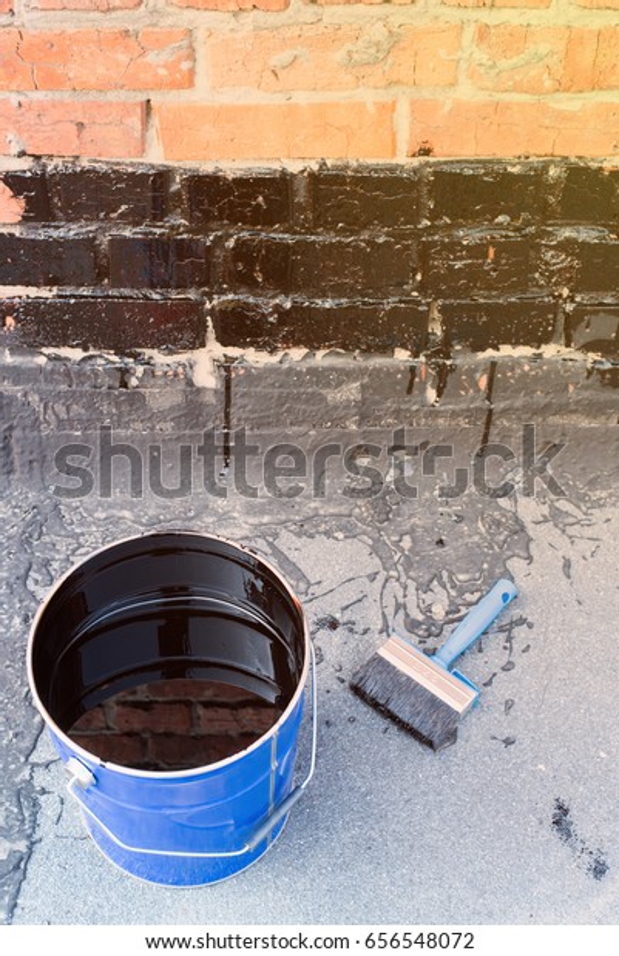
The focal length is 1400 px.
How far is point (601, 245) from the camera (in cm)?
158.5
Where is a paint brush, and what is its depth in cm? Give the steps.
Pixel: (429, 676)
Endpoints: (389, 716), (516, 588)
Size in pixels = √((516 - 389)² + (716 - 588)²) = 180 px
Physical size ≈ 18.9 cm
Depth = focal length · physical size / size in pixels = 1400 · 18.9 / 180 = 147.0 cm
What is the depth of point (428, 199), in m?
1.55
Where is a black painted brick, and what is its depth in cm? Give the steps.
Pixel: (323, 324)
Endpoints: (213, 323), (426, 326)
Size in pixels = √((426 - 213)² + (326 - 323)²) = 213 px
Physical size ≈ 24.9 cm
Depth = focal length · physical size / size in pixels = 1400 · 24.9 / 213 = 163.7 cm
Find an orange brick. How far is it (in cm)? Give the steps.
Pixel: (337, 57)
Endpoints: (210, 60), (457, 54)
Size in pixels = √((457 - 210)² + (60 - 54)²) = 247 px
Physical size ≈ 25.8 cm
Depth = focal length · physical size / size in pixels = 1400 · 25.8 / 247 = 146.2 cm
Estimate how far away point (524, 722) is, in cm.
146.9
